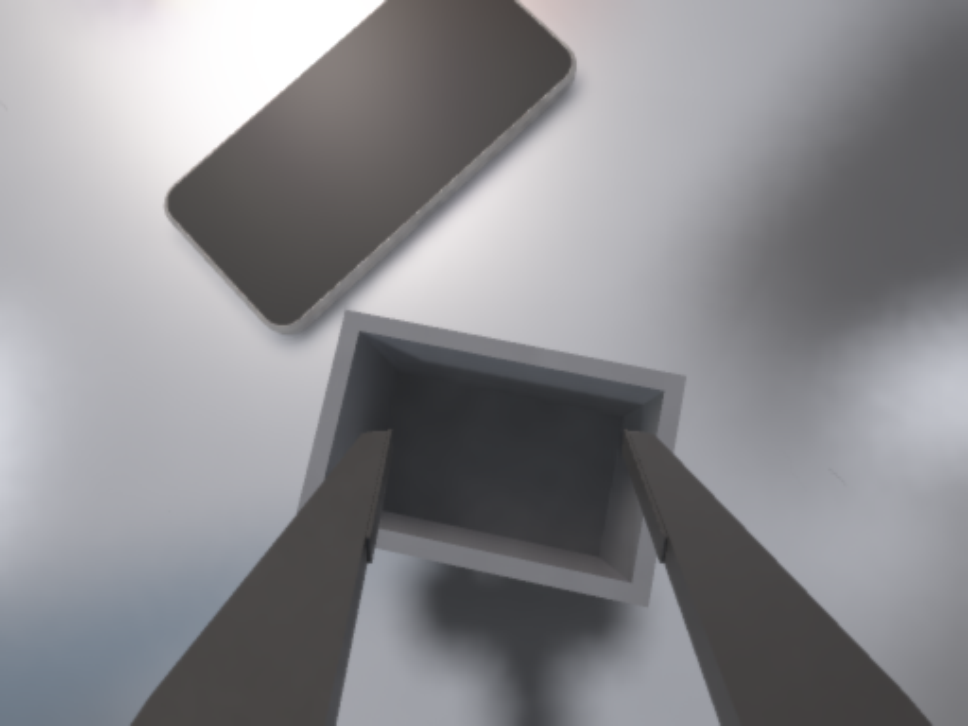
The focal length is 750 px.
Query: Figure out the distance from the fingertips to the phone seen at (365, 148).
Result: 0.170 m, roughly.
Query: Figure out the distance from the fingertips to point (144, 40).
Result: 0.251 m, roughly.
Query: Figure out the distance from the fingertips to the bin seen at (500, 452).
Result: 0.120 m, roughly.
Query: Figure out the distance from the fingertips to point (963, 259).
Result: 0.217 m, roughly.
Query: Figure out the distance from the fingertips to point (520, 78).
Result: 0.182 m, roughly.
